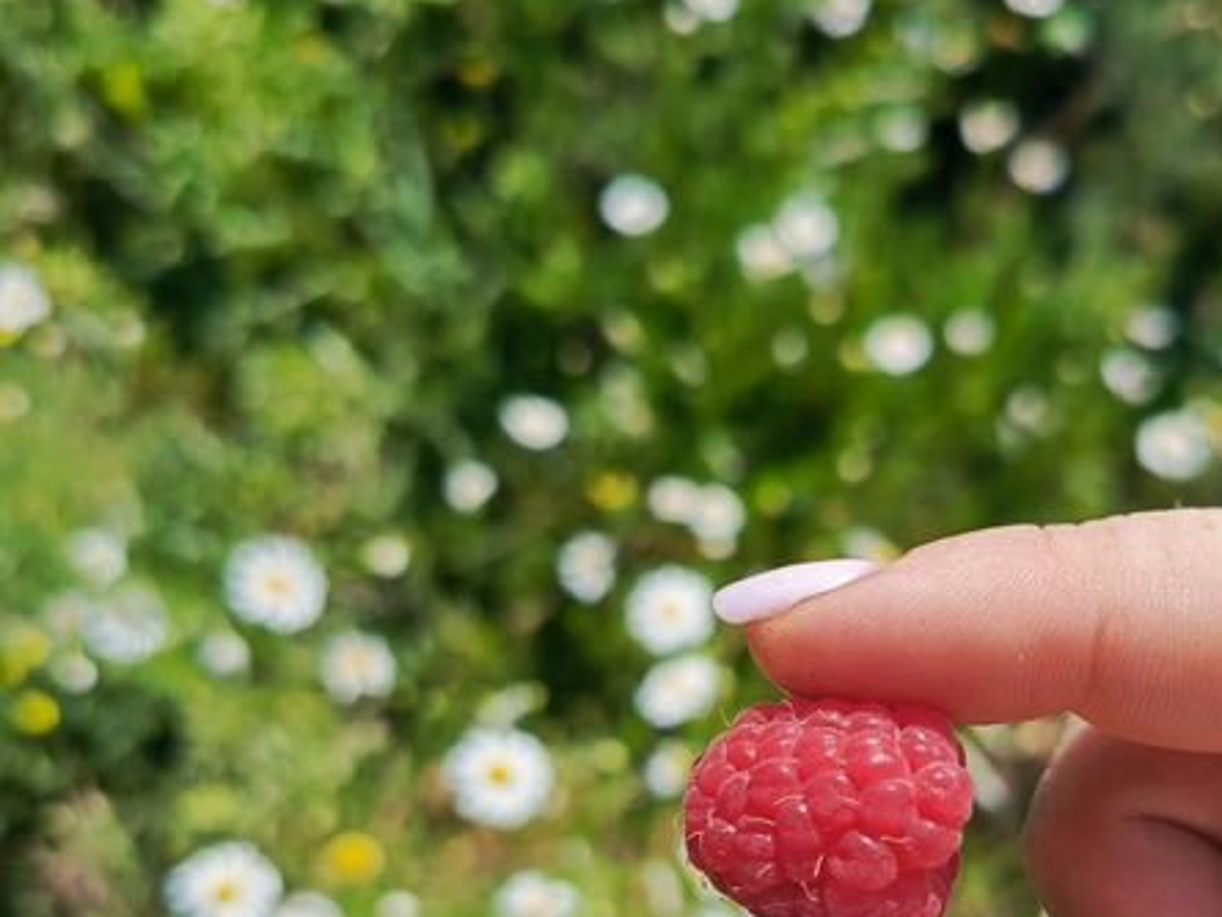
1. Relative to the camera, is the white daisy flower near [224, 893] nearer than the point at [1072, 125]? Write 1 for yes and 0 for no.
1
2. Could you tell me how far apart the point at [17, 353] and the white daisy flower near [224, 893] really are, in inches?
That's roughly 7.0 in.
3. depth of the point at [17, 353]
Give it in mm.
I'd estimate 763 mm.
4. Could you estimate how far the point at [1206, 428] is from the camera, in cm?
About 86.8 cm from the camera.
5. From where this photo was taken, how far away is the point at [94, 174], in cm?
Maybe 79.6 cm.
